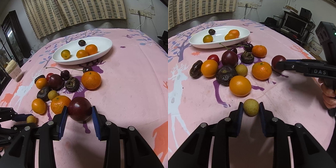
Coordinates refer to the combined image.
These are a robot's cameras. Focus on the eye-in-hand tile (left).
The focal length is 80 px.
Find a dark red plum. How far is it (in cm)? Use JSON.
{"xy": [79, 109], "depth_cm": 10.7}
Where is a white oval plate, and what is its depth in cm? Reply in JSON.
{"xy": [106, 50], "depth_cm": 21.3}
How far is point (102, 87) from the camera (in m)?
0.17
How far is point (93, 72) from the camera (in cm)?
16.6
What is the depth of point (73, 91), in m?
0.19
